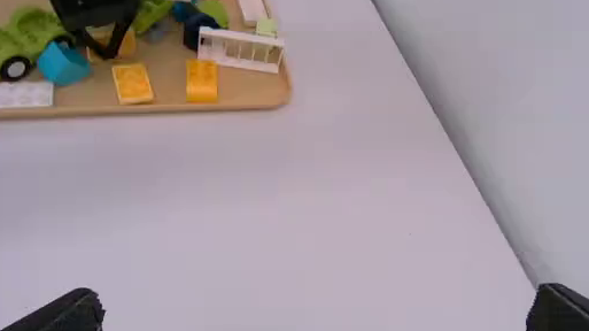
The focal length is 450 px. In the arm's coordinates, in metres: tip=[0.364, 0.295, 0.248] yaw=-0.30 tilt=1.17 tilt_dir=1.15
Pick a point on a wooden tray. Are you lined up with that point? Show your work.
Wooden tray: at (229, 99)
Spot straight below the gripper: below the image
Offset right in the image ≈ -0.030 m
Offset up in the image ≈ 0.327 m
Image right, in the arm's axes = (cos(yaw), sin(yaw)) = (cos(-0.30), sin(-0.30)) = (0.955, -0.296)
Image up, in the arm's axes = (-sin(yaw), cos(yaw)) = (0.296, 0.955)
Move = offset right · image right + offset up · image up = -0.030 · (0.955, -0.296) + 0.327 · (0.296, 0.955) = (0.068, 0.321) m
Target = tip + move = (0.364, 0.295) + (0.068, 0.321) = (0.432, 0.616) m
Length of the move = √(0.068² + 0.321²) = 0.328 m
Lined up (within 0.02 m)? 0.328 ≥ 0.02, so no
